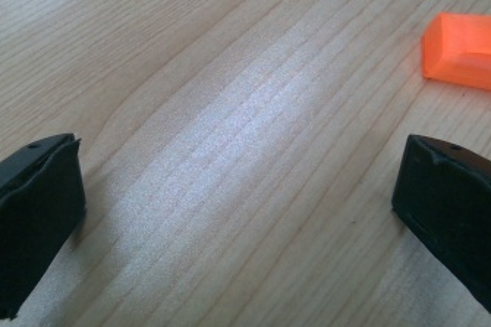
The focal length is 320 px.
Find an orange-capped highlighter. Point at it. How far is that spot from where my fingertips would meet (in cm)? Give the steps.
Where the fingertips would meet: at (246, 156), depth ≈ 11.2 cm
Orange-capped highlighter: at (474, 44), depth ≈ 10.4 cm
Forward = object depth − fingertip depth = 10.4 − 11.2 = -0.8 cm
Right of the fingertips ≈ 7.4 cm
Down from the fingertips ≈ -3.7 cm
Straight-line distance = √(forward² + right² + down²) = √((-0.8)² + 7.4² + (-3.7)²) = 8.3 cm
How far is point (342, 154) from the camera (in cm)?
10.3
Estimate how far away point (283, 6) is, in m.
0.13
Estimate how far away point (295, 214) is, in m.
0.10
